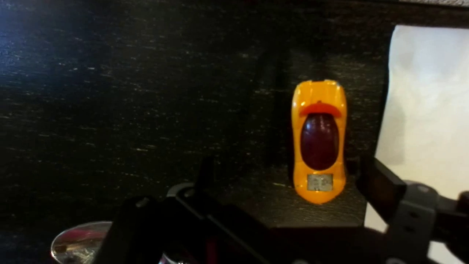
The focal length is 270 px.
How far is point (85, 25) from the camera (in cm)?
17.6
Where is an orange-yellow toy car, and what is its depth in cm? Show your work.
Position in the image: (318, 183)
Edges: (319, 81), (319, 203)
Span in the image = 203 − 81 = 122 px
Physical span ≈ 6.9 cm
Depth = focal length × physical span ÷ span in the image = 270 × 6.9 ÷ 122 = 15.3 cm
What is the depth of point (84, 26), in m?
0.177
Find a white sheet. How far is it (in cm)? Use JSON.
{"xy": [432, 109], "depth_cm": 15.8}
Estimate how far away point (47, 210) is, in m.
0.194
